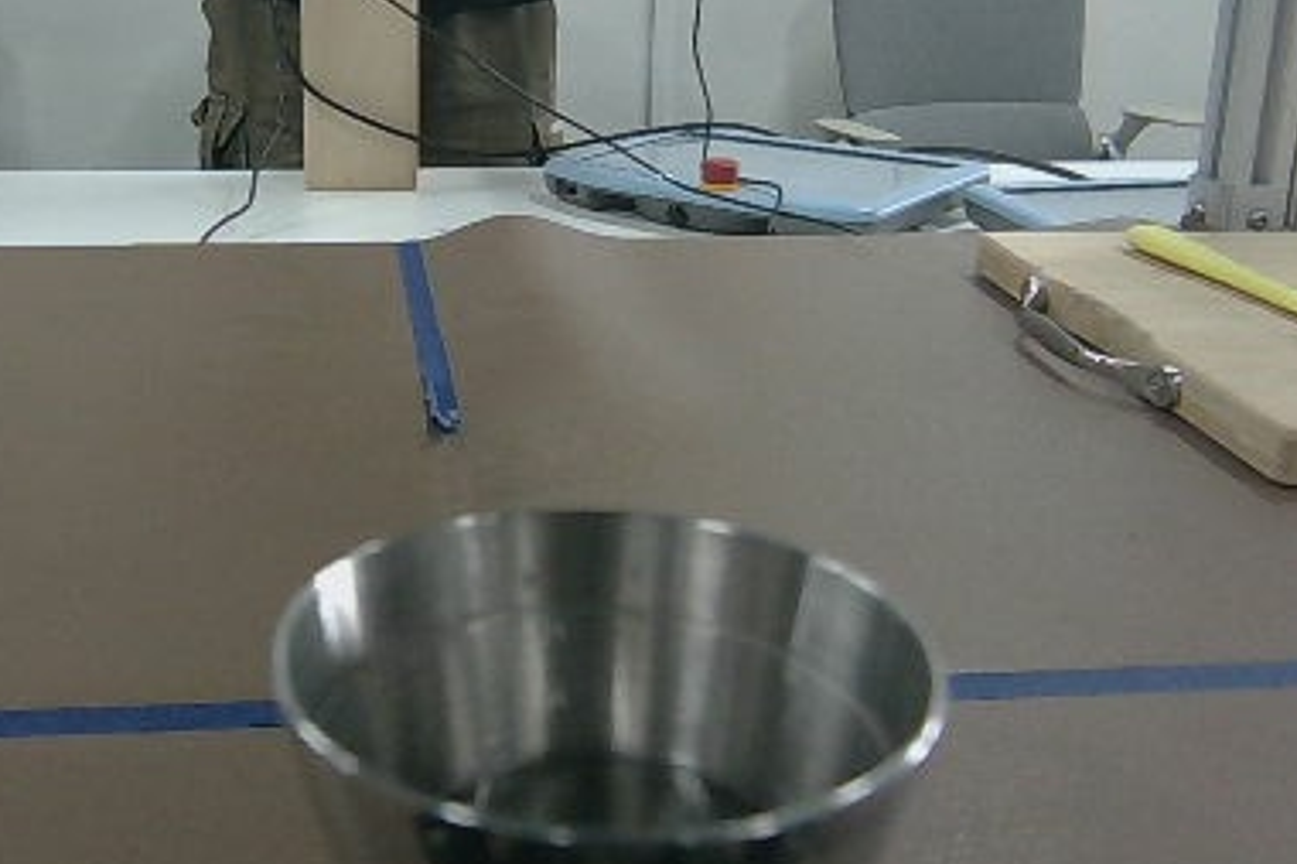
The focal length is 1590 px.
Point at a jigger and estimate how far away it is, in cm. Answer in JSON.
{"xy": [605, 780], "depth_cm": 19.9}
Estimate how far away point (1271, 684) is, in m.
0.342
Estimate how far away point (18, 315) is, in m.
0.598
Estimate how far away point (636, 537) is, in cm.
20.9
